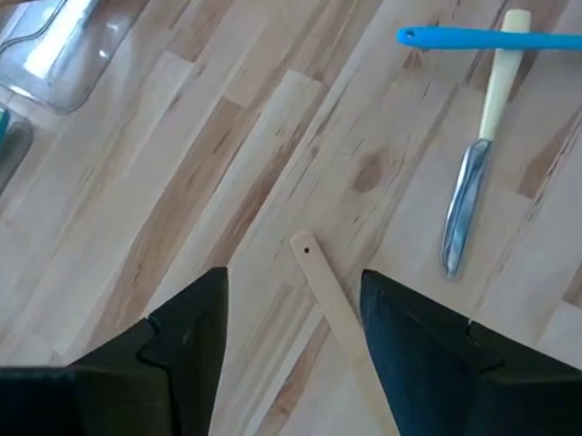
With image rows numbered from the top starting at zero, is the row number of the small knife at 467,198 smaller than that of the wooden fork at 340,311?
Yes
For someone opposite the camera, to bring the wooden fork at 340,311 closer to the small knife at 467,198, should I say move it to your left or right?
Left
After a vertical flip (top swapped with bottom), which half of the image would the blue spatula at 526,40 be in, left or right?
Right
